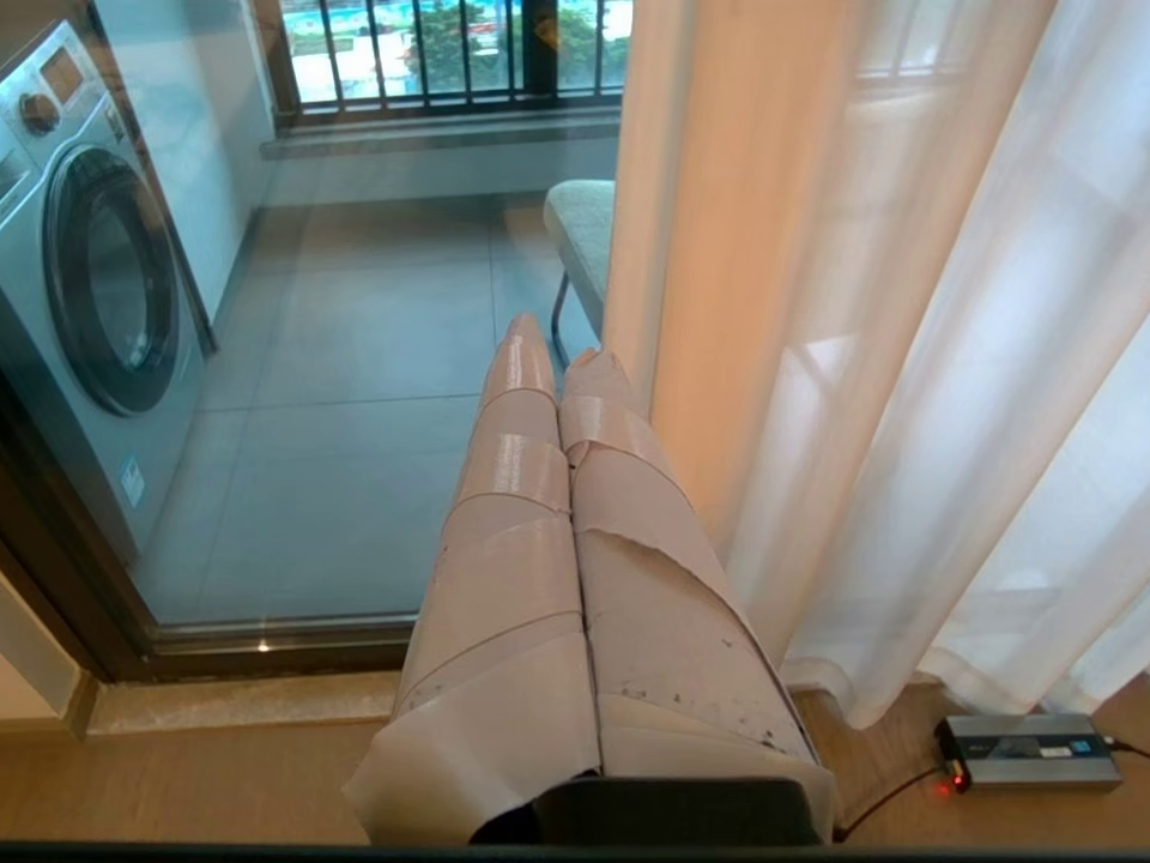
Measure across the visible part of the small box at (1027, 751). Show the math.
Real size ≈ 10.3 cm
Edges: (1026, 715), (1028, 785)
Size in pixels = √((1028 - 1026)² + (785 - 715)²) = 70 px
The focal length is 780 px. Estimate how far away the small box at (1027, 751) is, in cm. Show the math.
Distance from the camera = focal length × real size / size in pixels = 780 × 10.3 / 70 = 114.8 cm
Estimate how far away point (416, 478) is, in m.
1.056
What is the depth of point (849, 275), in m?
0.639
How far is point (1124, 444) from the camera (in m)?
0.840
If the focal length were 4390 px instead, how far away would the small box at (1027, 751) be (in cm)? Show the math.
Distance from the camera = focal length × real size / size in pixels = 4390 × 10.3 / 70 = 646.0 cm
